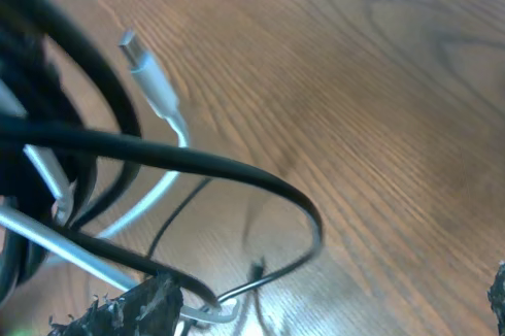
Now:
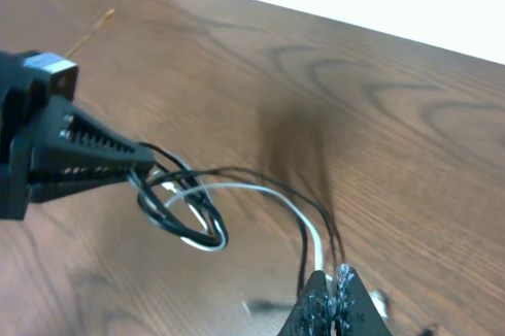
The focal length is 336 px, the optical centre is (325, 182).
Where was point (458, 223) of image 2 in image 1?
out of view
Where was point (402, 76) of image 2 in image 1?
[486, 29]
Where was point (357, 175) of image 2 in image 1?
[403, 149]
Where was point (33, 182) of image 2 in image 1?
moved
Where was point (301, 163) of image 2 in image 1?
[336, 122]
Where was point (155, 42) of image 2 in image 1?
out of view
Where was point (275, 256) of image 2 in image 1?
[287, 229]
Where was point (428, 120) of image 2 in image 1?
out of view
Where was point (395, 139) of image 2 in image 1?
[461, 111]
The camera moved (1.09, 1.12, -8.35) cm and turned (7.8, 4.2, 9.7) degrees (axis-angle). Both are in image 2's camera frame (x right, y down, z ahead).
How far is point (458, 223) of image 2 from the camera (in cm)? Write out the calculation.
Match in image 1: out of view, so can't triangulate
Depth by eye ~ 36.9 cm
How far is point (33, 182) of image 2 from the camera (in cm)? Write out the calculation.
Match in image 1: it moved, so can't triangulate
Depth by eye ~ 21.9 cm
